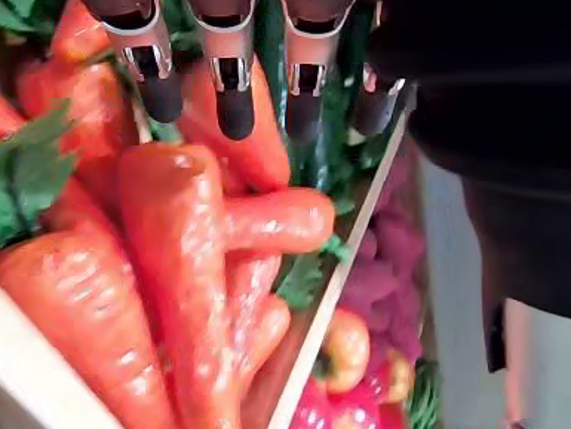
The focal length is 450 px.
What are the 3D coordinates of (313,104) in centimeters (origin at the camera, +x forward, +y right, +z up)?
(16.5, 1.0, 4.1)

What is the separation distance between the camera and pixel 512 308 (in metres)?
0.084

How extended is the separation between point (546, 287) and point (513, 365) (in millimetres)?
30

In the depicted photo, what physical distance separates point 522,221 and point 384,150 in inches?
15.01

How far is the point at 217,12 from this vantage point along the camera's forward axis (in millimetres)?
120

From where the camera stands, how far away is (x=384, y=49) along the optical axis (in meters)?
0.066

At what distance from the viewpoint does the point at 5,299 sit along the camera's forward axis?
0.378ft

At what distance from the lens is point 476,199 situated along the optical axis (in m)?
0.073

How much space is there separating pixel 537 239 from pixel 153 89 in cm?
12.1

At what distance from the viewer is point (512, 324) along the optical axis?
0.087 meters

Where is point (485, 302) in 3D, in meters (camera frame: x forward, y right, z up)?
(0.093, 0.043, -0.019)

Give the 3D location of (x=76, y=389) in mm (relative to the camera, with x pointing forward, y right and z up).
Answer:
(137, -60, -50)

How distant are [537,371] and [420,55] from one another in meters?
0.070

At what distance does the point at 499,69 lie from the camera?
0.053 metres

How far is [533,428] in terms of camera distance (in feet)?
0.331

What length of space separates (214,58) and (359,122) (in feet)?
0.186

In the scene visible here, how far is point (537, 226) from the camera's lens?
66 mm
